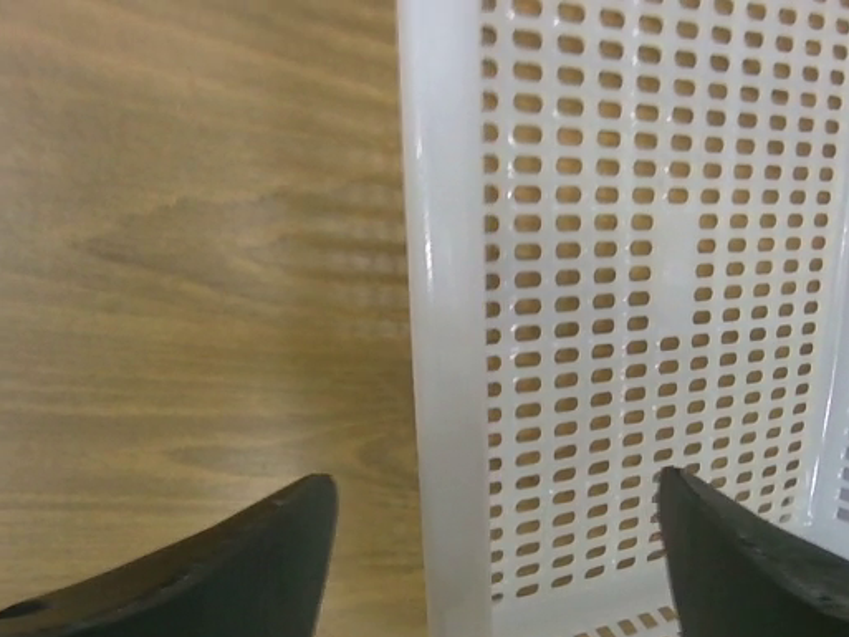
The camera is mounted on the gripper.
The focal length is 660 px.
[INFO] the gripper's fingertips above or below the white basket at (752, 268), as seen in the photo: Below.
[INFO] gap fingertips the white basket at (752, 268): 183 millimetres.
